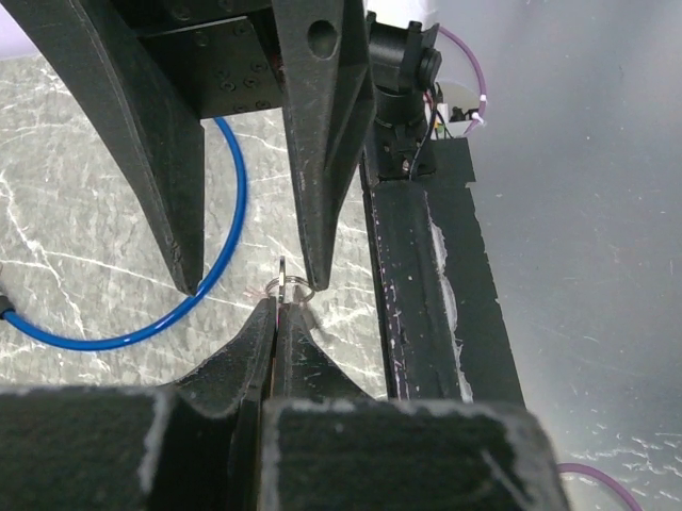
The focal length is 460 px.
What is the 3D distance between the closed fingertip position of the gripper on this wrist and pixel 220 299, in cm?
39.0

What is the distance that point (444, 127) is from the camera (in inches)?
23.27

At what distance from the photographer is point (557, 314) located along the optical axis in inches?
19.14

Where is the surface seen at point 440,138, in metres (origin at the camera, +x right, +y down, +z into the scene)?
(0.123, -0.146, 0.588)

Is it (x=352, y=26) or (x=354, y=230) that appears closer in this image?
(x=352, y=26)

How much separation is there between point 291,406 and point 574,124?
0.646 metres

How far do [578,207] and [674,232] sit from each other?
3.78 inches

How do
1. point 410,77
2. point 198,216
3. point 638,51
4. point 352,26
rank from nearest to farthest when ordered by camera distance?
point 352,26 → point 198,216 → point 410,77 → point 638,51

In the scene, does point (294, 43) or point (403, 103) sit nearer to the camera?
point (294, 43)

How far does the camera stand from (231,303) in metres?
0.515

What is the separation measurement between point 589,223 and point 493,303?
14.7 centimetres

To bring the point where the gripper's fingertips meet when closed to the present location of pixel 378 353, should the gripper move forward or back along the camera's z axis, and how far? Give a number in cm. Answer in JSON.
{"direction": "forward", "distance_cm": 33.4}

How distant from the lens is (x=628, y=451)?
1.409 feet

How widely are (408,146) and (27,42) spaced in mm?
694

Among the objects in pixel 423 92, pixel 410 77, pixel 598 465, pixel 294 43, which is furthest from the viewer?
pixel 423 92

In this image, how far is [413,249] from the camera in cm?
52.8

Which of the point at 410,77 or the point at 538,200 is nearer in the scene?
the point at 410,77

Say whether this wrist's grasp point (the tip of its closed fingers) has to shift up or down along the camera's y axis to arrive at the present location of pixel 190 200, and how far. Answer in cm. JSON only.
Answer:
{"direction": "up", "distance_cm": 3.9}

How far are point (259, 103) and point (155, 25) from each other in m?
0.050

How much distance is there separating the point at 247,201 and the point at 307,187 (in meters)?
0.446

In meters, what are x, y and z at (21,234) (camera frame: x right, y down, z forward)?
(-0.425, -0.028, 0.574)

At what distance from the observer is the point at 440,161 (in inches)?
22.58

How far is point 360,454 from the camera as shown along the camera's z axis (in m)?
0.032

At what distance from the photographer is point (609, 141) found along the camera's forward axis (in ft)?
1.881

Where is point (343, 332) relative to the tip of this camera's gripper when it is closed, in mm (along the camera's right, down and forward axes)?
(21, 64, 346)

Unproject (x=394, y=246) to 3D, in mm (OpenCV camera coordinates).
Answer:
(60, -10, 532)

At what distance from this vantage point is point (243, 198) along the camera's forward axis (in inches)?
22.47
